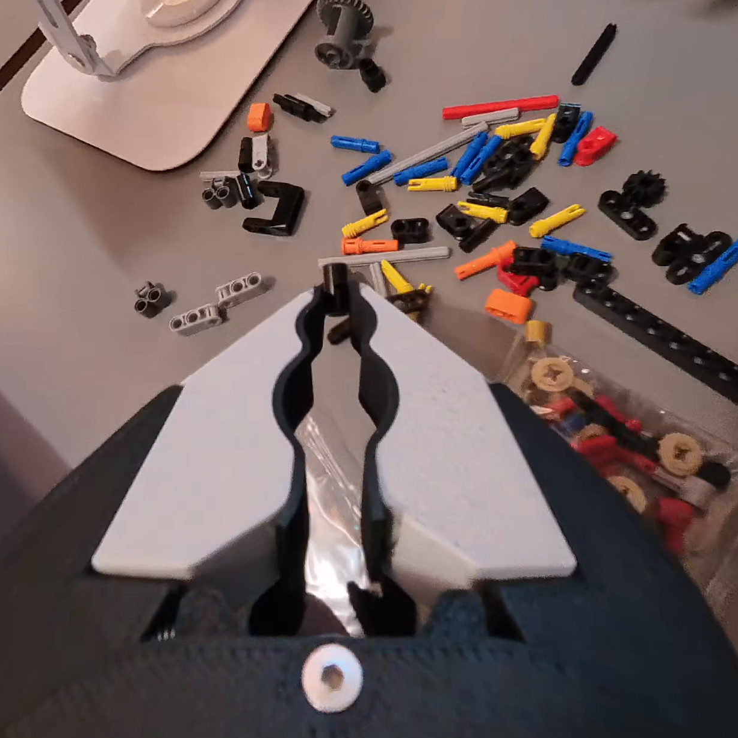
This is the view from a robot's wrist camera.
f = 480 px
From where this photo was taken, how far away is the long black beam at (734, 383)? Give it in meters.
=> Approximately 0.159 meters
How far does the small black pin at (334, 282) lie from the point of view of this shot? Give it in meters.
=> Approximately 0.144 meters
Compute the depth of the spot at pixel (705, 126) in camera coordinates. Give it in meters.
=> Approximately 0.191 meters
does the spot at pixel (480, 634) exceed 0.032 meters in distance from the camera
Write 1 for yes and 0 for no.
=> 1
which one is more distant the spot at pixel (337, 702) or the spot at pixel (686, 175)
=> The spot at pixel (686, 175)
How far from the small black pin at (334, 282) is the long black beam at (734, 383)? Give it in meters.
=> Approximately 0.127 meters
